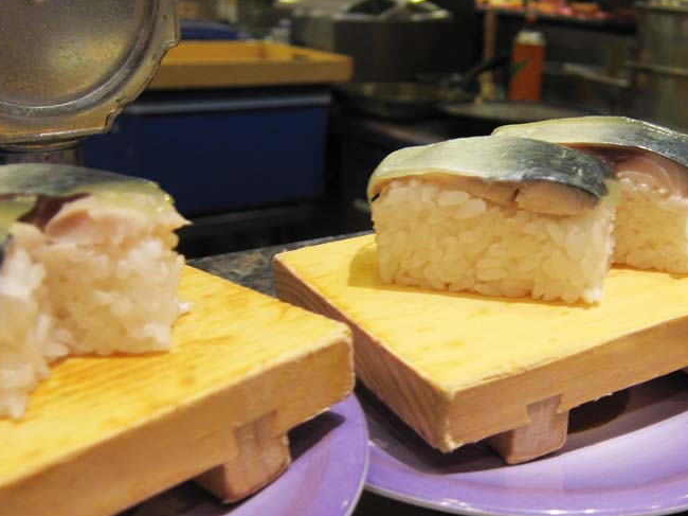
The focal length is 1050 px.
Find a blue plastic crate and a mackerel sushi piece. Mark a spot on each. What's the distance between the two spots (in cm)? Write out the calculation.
Blue plastic crate: pixel (221, 147), depth ≈ 77.6 cm
Mackerel sushi piece: pixel (493, 218), depth ≈ 29.9 cm
Offset across the image ≈ 20.2 cm
Depth offset = 77.6 − 29.9 = 47.7 cm
Total distance = √(offset across the image² + depth offset²) = √(20.2² + 47.7²) = 51.8 cm
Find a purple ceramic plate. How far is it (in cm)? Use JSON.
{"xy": [609, 454], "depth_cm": 29.6}
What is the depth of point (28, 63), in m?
0.31
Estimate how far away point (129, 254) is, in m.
0.26
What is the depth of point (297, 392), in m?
0.27
